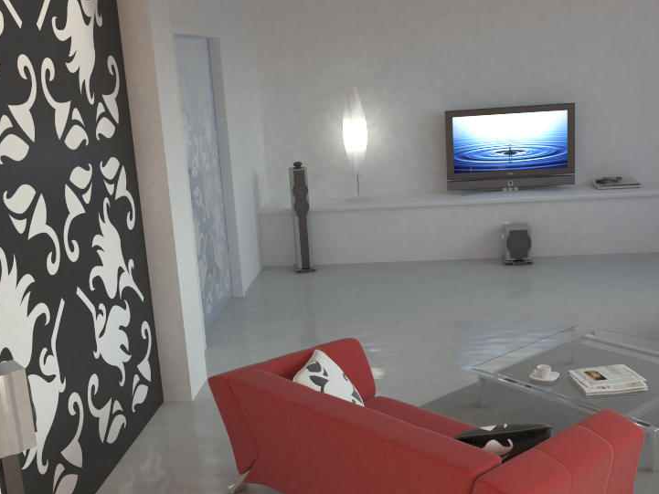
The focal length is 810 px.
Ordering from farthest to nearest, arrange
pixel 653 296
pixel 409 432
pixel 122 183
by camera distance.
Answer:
pixel 653 296 → pixel 122 183 → pixel 409 432

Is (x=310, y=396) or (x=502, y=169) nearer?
(x=310, y=396)

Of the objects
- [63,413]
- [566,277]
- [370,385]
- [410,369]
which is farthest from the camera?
[566,277]

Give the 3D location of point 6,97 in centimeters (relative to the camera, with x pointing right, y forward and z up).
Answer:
(-143, 355, 66)

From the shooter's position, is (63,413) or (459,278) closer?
(63,413)

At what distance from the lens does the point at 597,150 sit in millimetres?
8998

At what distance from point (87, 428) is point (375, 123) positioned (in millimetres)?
5760

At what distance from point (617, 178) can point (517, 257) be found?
1457mm

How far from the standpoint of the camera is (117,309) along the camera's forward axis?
15.5 ft

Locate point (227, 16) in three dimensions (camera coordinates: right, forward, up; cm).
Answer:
(-99, 779, 222)

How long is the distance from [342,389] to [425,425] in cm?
44

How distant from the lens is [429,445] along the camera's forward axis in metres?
3.06

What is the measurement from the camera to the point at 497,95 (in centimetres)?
897

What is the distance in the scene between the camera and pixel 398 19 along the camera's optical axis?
8901 mm

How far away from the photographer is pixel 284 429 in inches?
143

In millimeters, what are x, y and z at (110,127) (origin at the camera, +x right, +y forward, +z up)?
(-1292, 4729, 705)

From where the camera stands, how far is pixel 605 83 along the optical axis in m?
8.83

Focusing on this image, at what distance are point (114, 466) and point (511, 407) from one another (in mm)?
2408

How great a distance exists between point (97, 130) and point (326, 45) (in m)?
4.95

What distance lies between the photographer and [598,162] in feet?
29.6

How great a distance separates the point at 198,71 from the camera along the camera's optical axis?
23.1 feet

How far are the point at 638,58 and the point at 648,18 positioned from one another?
1.37 feet
